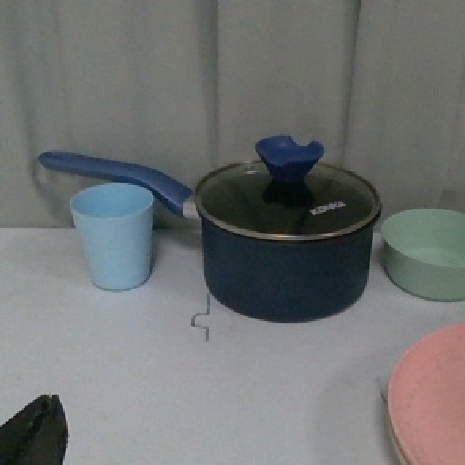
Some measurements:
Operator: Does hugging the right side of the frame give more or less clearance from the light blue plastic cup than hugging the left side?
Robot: More.
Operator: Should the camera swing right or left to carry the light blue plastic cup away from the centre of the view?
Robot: Right.
